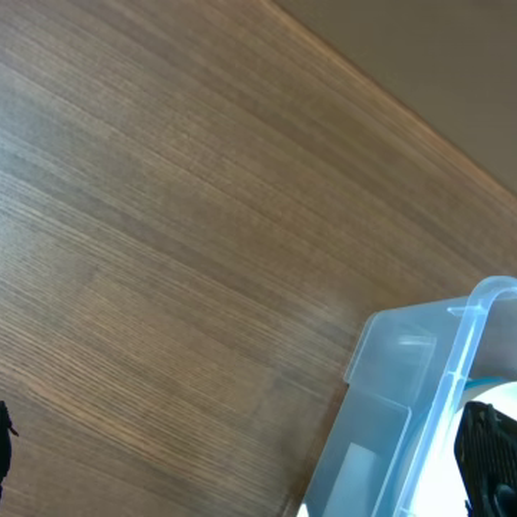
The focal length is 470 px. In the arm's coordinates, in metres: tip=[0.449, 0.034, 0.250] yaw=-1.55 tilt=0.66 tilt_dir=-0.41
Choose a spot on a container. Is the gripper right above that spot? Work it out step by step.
Container: pixel (499, 335)
Going straight down, the gripper lands at: (125, 351)
Error right in the image ~ 0.258 m
Error up in the image ~ 0.014 m
Image right, in the arm's axes = (cos(yaw), sin(yaw)) = (cos(-1.55), sin(-1.55)) = (0.021, -1.000)
Image up, in the arm's axes = (-sin(yaw), cos(yaw)) = (1.000, 0.021)
Move = error right * image right + error up * image up = 0.258 * (0.021, -1.000) + 0.014 * (1.000, 0.021) = (0.019, -0.258) m
Target = tip + move = (0.449, 0.034) + (0.019, -0.258) = (0.468, -0.224) m
Distance to move = sqrt(0.019**2 + (-0.258)**2) = 0.259 m
Lined up (within 0.02 m)? 0.259 >= 0.02, so no
